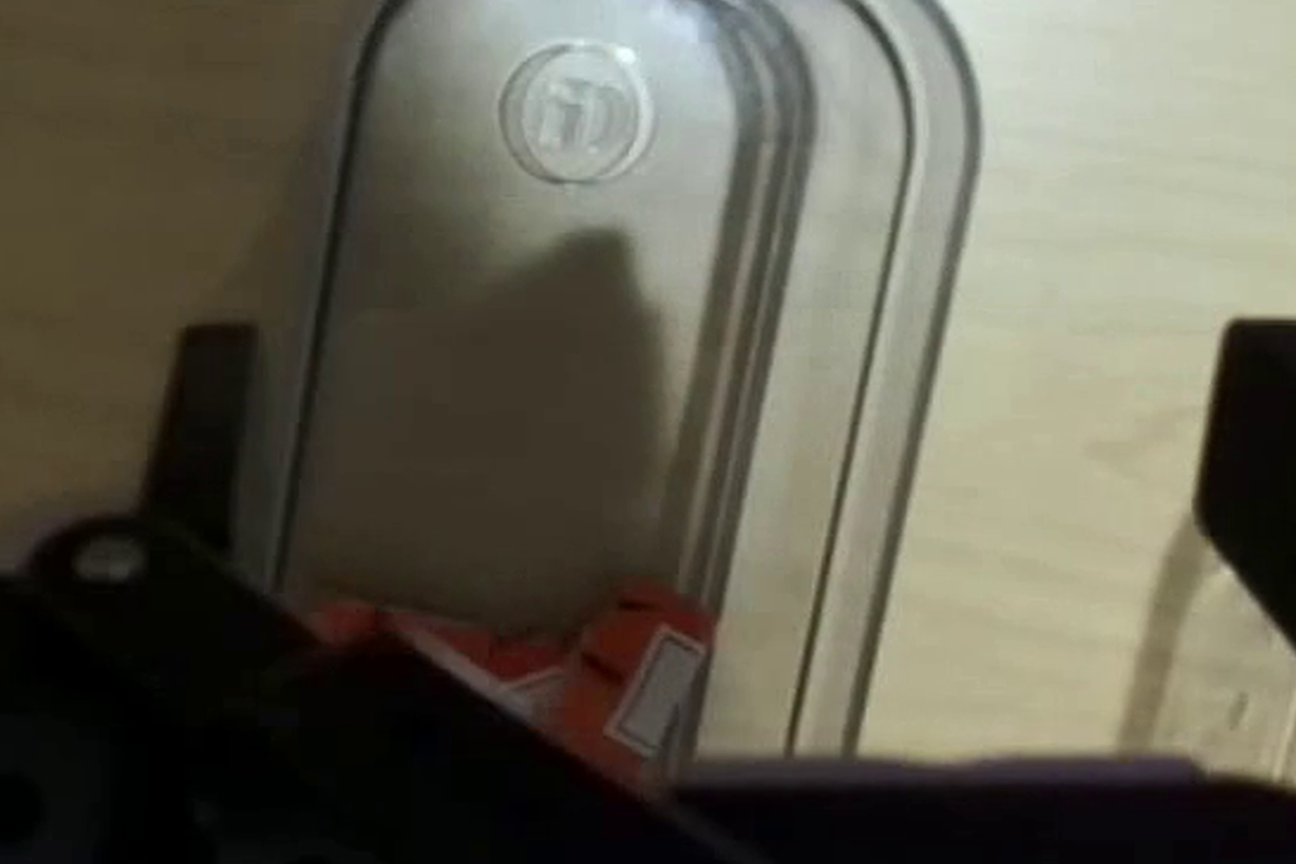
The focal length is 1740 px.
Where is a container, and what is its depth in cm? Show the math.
Pixel: (608, 340)
Edges: (312, 242), (928, 379)
Size in pixels = √((928 - 312)² + (379 - 242)²) = 631 px
Real size ≈ 10.0 cm
Depth = focal length × real size / size in pixels = 1740 × 10.0 / 631 = 27.6 cm
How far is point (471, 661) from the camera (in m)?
0.264
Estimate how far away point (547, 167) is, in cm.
26.3
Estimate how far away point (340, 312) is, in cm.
26.3
